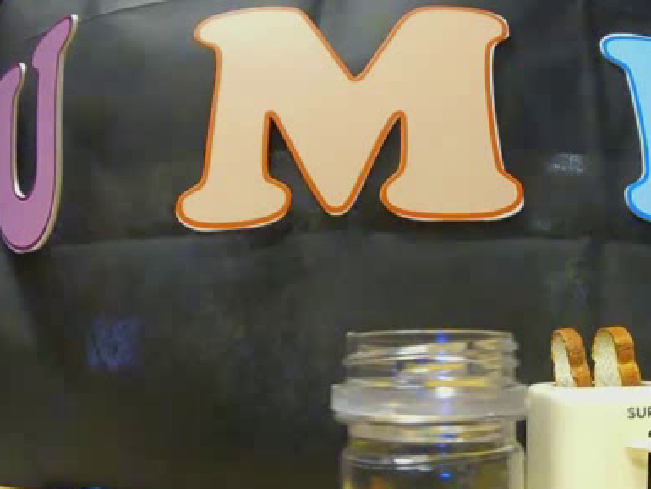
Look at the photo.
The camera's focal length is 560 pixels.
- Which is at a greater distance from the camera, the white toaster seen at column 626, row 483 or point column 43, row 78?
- Farther: point column 43, row 78
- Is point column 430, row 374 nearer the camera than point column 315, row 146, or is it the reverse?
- Point column 430, row 374 is closer to the camera.
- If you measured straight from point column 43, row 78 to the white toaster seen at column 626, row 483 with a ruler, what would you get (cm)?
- roughly 70.0 cm
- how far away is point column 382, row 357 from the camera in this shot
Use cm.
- Roughly 9.6 cm from the viewpoint.
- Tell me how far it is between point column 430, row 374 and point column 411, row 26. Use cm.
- That's roughly 60.7 cm.
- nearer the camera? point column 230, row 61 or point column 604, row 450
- It looks like point column 604, row 450 is nearer.
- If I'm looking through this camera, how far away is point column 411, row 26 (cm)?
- Estimated at 59.9 cm.
